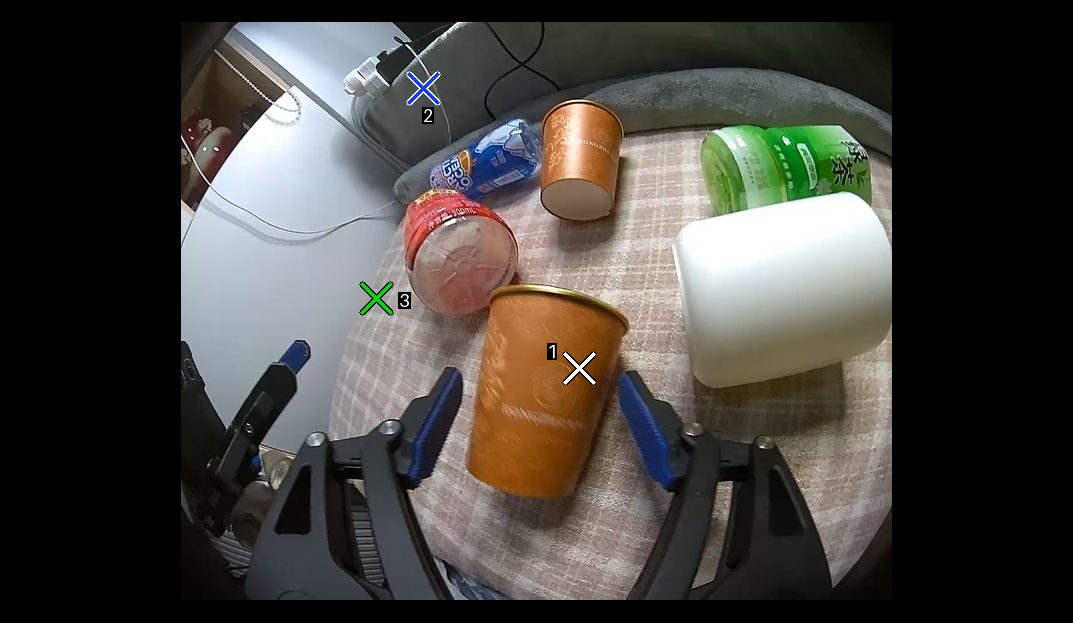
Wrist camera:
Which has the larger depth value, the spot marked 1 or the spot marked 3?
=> spot marked 3
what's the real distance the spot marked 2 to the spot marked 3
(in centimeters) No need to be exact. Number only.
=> 31
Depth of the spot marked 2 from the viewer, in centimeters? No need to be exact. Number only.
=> 26
